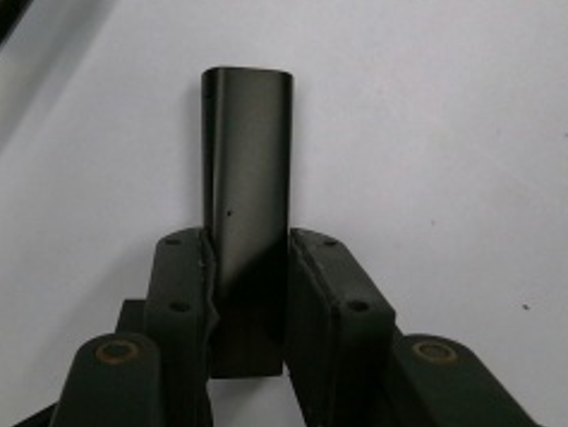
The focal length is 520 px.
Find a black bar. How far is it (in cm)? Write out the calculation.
Position in the image: (248, 94)
Edge pixels: (248, 70), (248, 375)
Span in pixels = 375 - 70 = 305 px
Actual span ≈ 5.5 cm
Depth = focal length · actual span / span in pixels = 520 · 5.5 / 305 = 9.4 cm
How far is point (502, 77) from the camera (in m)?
0.113
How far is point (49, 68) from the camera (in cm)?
10.9
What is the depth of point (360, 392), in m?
0.076
